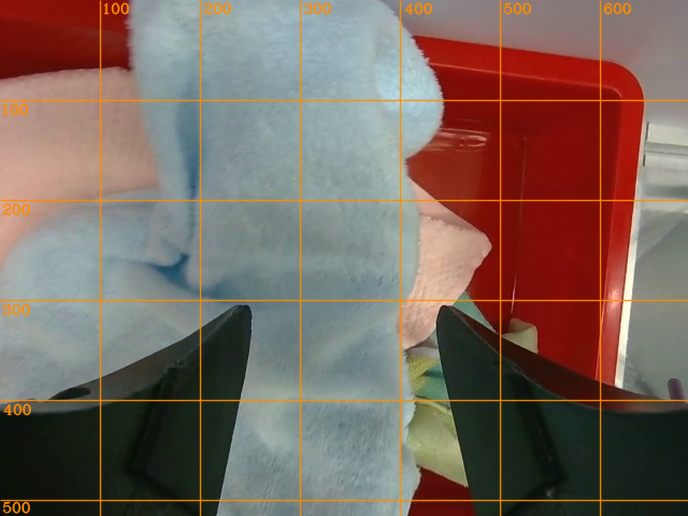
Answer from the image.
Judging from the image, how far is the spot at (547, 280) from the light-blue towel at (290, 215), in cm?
around 16.8 cm
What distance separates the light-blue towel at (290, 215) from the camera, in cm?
around 16.1 cm
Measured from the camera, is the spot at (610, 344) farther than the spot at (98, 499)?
yes
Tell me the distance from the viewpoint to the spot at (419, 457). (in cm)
around 22.0 cm
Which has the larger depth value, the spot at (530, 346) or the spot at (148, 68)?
the spot at (530, 346)
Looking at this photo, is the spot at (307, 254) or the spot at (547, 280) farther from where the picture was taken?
the spot at (547, 280)
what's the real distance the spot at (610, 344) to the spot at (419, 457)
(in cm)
around 11.5 cm
